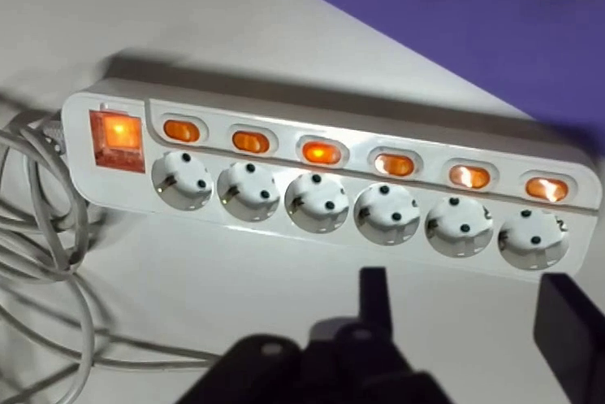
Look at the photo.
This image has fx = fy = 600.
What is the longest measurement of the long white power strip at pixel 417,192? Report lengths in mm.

About 308 millimetres.

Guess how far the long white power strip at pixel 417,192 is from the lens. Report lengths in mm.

About 342 millimetres.

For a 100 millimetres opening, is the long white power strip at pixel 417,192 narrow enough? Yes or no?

Yes.

